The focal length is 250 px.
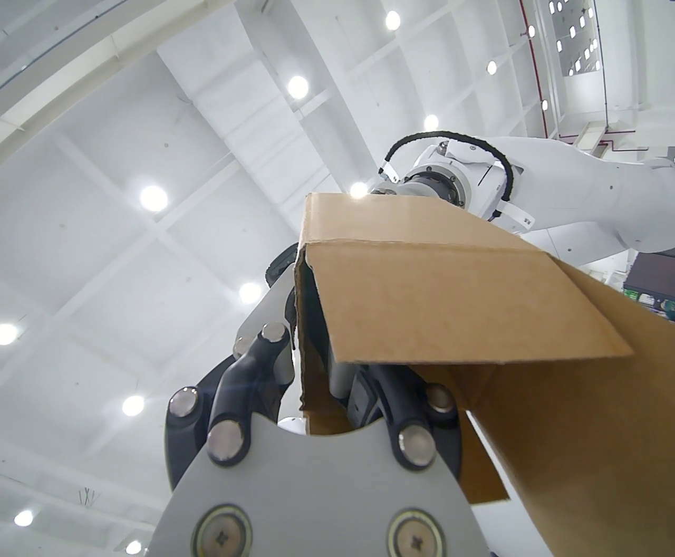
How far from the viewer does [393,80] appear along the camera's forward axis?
4.433 metres

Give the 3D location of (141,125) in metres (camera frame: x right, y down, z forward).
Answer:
(-2.319, -1.819, 3.041)

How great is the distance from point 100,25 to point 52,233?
7.723 feet

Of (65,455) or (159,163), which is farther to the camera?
(65,455)

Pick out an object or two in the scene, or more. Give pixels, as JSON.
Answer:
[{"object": "carton wall", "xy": [448, 306]}]

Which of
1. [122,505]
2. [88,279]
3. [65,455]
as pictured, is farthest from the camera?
[122,505]

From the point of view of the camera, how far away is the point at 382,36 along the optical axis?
13.415ft

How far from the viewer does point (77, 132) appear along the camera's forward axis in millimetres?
2744

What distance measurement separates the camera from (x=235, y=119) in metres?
3.067

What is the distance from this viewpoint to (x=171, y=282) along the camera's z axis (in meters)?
3.816

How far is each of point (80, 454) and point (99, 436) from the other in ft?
1.539

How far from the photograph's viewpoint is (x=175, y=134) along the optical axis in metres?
3.239

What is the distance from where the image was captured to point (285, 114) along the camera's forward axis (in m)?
3.319

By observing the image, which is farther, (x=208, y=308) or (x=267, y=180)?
(x=208, y=308)

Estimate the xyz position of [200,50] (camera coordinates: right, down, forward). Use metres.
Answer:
(-1.458, -2.534, 2.751)

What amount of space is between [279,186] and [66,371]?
407.1 cm

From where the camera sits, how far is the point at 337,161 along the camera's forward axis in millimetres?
4380

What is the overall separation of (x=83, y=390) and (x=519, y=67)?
11651 mm
